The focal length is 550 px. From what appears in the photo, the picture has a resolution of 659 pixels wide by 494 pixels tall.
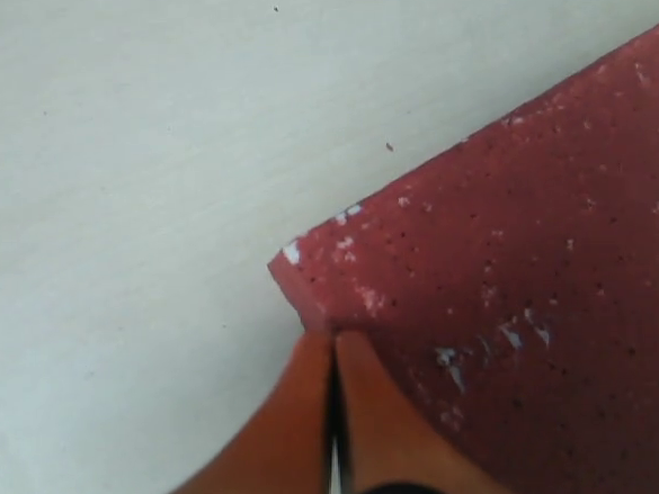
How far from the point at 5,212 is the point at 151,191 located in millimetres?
39

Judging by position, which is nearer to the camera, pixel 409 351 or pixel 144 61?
pixel 409 351

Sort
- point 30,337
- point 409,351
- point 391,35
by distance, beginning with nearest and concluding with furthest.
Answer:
point 409,351
point 30,337
point 391,35

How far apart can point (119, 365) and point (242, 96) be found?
0.088 meters

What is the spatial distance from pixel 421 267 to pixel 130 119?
0.331 ft

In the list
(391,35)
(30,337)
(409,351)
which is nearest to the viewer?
(409,351)

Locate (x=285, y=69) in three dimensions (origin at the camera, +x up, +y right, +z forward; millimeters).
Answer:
(57, -14, 178)

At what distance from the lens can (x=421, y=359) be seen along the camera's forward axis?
0.386 ft

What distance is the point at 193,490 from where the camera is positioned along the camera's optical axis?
2.55 inches

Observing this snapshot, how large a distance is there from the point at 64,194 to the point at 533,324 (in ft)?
0.425

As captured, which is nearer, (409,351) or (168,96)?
(409,351)

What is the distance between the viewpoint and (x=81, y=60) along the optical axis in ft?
0.543

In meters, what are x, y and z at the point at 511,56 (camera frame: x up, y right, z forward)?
(0.069, 0.066, 0.200)

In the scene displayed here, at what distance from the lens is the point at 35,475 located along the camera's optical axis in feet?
0.485

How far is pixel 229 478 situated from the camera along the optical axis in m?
0.067

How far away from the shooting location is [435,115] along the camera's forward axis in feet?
0.620

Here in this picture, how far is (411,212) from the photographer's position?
4.80 inches

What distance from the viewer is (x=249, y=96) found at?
0.174m

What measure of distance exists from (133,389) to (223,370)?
25 millimetres

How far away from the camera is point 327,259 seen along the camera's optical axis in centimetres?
11.8

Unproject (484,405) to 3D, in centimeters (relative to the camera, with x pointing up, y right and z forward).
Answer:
(-3.3, 3.3, 11.8)

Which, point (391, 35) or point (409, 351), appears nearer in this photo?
point (409, 351)

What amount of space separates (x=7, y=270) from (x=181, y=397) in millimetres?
59
